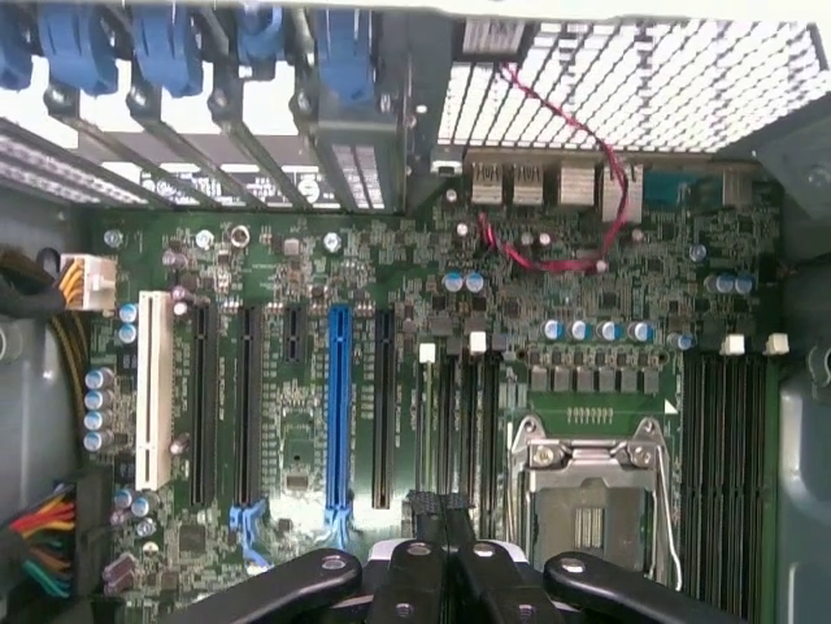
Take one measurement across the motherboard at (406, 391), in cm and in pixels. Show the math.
True span ~ 30.9 cm
Edges: (97, 412), (765, 368)
Span in pixels = sqrt((765 - 97)**2 + (412 - 368)**2) = 669 px
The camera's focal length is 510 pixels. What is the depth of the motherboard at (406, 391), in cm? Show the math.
Distance = focal length * true span / span in pixels = 510 * 30.9 / 669 = 23.6 cm
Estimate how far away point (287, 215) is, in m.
0.238
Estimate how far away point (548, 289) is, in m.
0.240
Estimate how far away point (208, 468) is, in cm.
23.1
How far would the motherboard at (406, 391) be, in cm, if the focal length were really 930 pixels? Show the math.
Distance = focal length * true span / span in pixels = 930 * 30.9 / 669 = 43.0 cm
